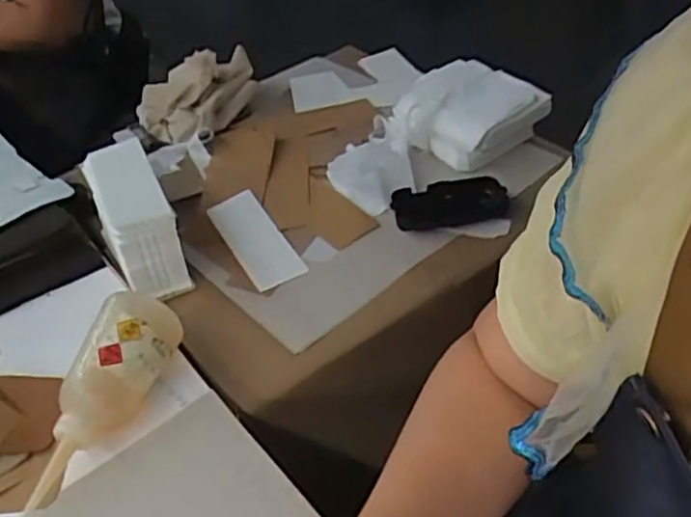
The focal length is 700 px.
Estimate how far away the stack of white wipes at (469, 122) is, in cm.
78.1
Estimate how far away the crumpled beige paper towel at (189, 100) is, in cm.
87.4
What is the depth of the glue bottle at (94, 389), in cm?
52.3
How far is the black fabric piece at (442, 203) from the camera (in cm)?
69.6
